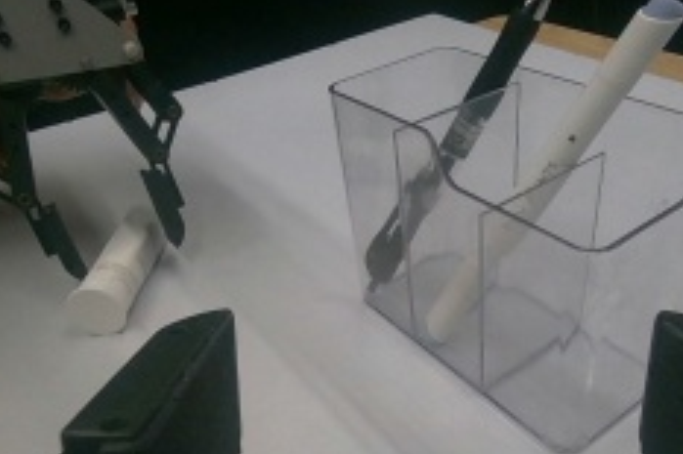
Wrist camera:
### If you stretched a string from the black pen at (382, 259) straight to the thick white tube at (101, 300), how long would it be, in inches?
Roughly 5.2in

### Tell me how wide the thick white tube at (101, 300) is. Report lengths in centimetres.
Roughly 2.3cm

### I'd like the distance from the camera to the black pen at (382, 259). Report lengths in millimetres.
Roughly 263mm

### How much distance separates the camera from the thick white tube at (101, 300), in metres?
Roughly 0.291m

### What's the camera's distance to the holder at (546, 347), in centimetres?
Roughly 20.0cm

